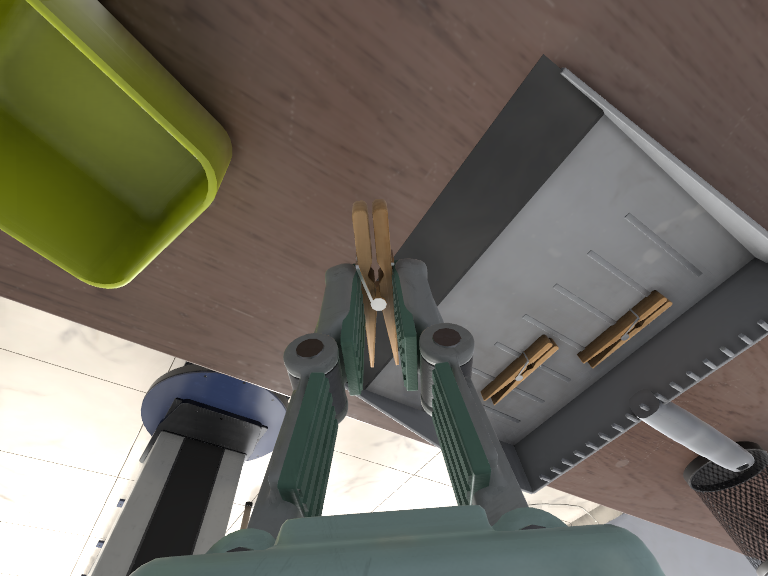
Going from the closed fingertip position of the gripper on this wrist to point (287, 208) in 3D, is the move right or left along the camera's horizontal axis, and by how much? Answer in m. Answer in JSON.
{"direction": "left", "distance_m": 0.054}

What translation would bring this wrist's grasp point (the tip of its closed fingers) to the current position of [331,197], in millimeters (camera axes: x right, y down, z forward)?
(-28, -60, 77)

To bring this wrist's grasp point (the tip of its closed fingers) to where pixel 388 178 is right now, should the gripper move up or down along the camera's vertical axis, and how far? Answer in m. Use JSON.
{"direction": "up", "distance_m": 0.070}

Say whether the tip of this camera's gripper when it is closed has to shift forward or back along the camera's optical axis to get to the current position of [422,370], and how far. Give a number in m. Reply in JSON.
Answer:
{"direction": "back", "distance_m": 0.031}

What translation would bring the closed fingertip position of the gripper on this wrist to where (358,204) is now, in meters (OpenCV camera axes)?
(-0.007, -0.036, -0.009)

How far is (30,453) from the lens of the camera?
1.52 metres

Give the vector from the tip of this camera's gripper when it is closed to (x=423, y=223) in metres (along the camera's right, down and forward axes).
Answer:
(0.026, -0.047, 0.090)

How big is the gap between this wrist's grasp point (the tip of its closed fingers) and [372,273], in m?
0.01

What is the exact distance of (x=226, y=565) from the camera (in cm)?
4.9

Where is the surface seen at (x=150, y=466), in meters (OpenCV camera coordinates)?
(-0.648, 0.496, 1.034)

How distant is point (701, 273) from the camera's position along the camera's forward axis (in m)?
0.26

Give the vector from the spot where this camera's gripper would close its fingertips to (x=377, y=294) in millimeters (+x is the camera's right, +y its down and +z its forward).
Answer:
(-1, -5, 7)

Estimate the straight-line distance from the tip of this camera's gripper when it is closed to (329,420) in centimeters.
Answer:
4.8

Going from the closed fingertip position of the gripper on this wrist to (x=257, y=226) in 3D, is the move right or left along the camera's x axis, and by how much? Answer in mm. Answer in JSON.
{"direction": "left", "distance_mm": 73}

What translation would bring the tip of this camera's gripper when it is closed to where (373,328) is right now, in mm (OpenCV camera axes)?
(-2, 8, 14)

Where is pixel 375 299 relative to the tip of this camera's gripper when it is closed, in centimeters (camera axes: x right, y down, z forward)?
(-0.1, -0.4, 0.5)

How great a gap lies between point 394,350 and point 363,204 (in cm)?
6.3

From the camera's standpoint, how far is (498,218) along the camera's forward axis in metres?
0.22
